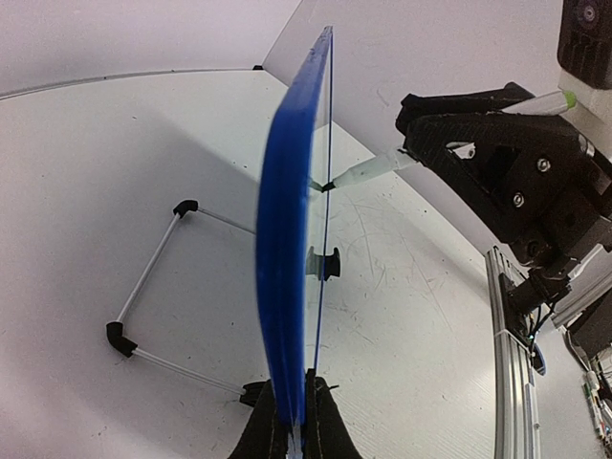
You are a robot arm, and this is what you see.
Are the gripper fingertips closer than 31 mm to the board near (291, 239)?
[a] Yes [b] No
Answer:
[b]
